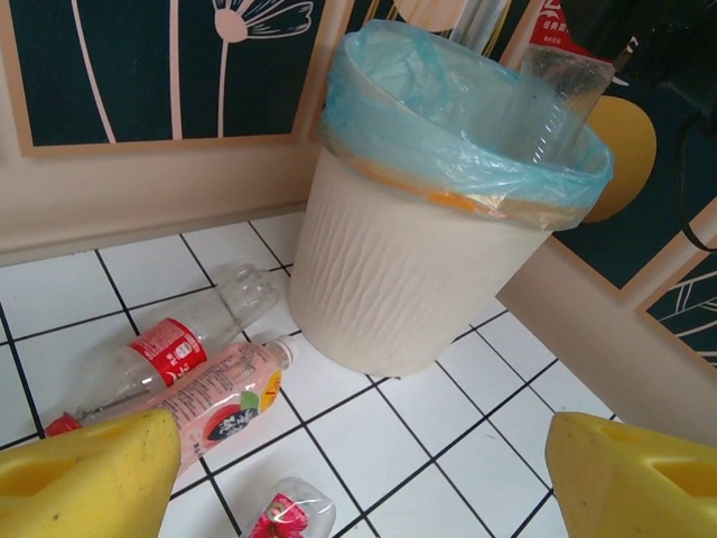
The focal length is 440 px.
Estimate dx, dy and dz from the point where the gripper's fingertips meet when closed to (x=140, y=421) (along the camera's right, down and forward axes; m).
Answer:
(-0.042, -0.006, -0.010)

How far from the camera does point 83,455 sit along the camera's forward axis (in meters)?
0.071

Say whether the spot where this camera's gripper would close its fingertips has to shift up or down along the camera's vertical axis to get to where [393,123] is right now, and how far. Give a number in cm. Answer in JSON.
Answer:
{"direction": "up", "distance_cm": 14.0}

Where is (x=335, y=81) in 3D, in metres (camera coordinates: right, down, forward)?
(-0.018, -0.160, 0.372)

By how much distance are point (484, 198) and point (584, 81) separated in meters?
0.115

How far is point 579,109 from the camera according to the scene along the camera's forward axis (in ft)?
1.122

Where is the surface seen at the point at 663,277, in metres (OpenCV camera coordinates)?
(0.411, 0.008, 0.586)

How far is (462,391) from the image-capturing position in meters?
0.542

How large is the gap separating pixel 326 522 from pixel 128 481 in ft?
0.996

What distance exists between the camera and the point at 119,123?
0.472m

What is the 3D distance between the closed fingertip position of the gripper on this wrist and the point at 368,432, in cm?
39.0

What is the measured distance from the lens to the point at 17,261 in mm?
466

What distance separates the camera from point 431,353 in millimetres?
511

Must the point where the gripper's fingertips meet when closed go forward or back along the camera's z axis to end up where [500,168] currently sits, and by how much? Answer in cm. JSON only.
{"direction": "forward", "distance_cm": 21.2}

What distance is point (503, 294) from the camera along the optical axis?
0.759 m

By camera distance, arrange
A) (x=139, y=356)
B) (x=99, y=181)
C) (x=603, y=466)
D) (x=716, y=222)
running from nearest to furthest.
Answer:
(x=603, y=466) → (x=139, y=356) → (x=99, y=181) → (x=716, y=222)

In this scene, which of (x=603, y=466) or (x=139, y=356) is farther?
(x=139, y=356)

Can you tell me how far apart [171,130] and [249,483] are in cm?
39.2

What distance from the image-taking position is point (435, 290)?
403 mm

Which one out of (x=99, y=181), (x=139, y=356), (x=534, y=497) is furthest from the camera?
(x=99, y=181)

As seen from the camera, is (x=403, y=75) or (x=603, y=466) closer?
(x=603, y=466)

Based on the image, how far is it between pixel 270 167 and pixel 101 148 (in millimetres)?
230

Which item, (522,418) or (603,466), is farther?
(522,418)

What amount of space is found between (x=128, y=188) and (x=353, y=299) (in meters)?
0.314

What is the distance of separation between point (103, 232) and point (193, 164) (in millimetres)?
139

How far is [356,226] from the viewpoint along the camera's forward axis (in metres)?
0.391

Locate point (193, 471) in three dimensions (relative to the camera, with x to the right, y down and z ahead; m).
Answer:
(-0.140, 0.171, 0.378)
